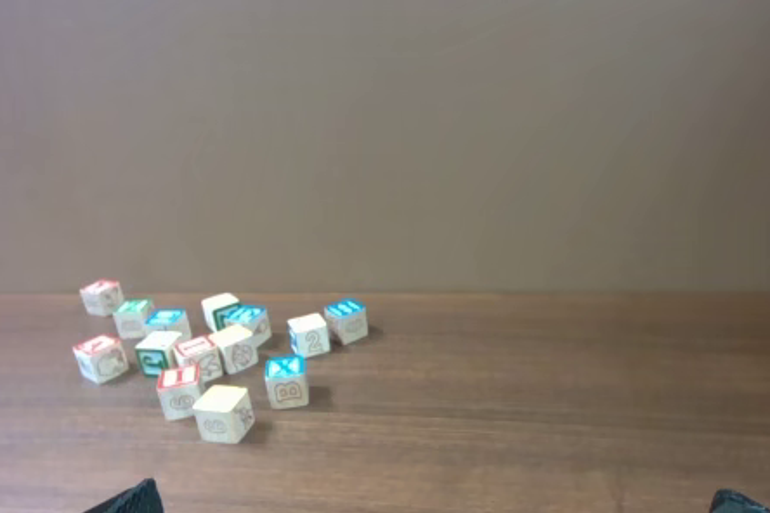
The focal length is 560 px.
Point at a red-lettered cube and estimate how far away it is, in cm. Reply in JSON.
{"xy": [179, 382], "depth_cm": 43.6}
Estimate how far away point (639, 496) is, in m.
0.34
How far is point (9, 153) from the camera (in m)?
0.62
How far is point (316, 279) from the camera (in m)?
0.65
